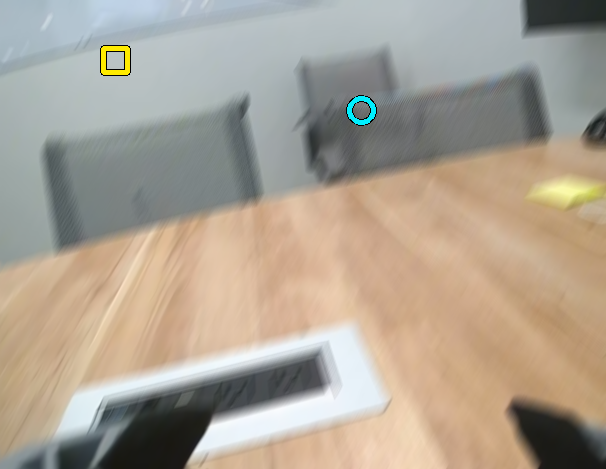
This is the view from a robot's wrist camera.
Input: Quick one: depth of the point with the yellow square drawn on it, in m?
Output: 2.382 m
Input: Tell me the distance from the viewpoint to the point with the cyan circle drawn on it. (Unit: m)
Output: 0.946 m
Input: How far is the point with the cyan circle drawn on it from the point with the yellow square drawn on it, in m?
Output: 1.852 m
